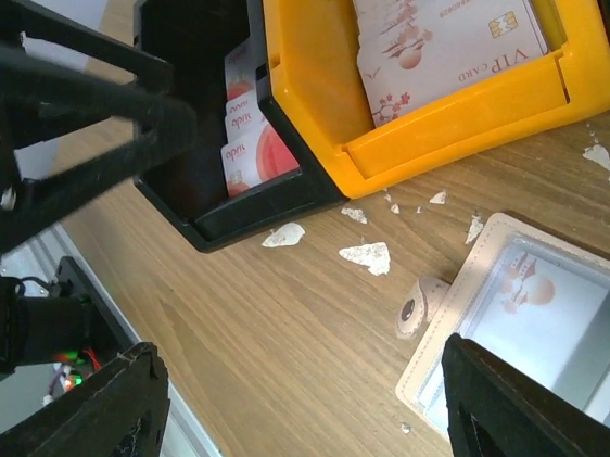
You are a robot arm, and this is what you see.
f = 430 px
Query: Drag the card at <471, 35> horizontally toward the nearest side edge of the frame. Which of its sides is at the front, left or right?
Result: right
Query: Is the horizontal gap from the card at <471, 35> to the left edge bigger than half the image width?
Result: yes
